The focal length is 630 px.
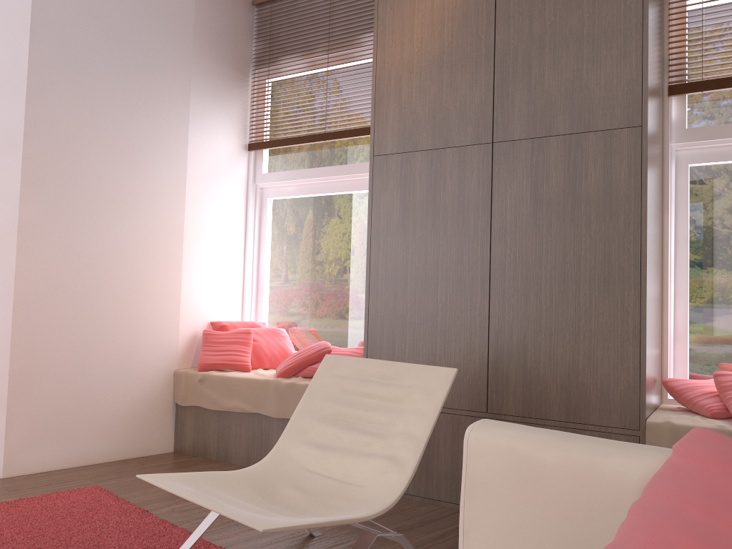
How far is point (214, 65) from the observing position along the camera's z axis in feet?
14.5

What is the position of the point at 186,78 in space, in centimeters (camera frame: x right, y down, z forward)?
(-119, -130, 421)

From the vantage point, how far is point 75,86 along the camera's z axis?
3.69 m

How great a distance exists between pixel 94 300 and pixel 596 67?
118 inches

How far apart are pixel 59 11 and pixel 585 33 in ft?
9.46

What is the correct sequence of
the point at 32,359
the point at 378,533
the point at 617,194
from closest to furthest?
the point at 378,533 → the point at 617,194 → the point at 32,359

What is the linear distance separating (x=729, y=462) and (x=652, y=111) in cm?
244

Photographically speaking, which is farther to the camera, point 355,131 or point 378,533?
point 355,131

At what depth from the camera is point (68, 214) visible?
3.65 meters

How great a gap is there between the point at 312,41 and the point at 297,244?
144 centimetres

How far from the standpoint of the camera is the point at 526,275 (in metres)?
2.99

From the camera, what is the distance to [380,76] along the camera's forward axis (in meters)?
3.48

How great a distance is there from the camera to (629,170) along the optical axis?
2789 mm

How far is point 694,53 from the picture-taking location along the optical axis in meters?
3.28

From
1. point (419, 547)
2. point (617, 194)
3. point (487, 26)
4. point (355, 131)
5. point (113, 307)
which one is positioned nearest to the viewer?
point (419, 547)

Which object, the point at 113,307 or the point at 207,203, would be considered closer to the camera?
the point at 113,307

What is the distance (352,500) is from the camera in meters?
2.14

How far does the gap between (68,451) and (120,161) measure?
173 cm

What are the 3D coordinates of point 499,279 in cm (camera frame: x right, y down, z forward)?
(64, 2, 306)

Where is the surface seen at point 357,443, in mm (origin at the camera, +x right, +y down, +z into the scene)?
(-31, 630, 2362)

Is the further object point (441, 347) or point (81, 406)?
point (81, 406)

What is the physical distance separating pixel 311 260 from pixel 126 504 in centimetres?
209

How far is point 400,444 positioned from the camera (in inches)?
86.7
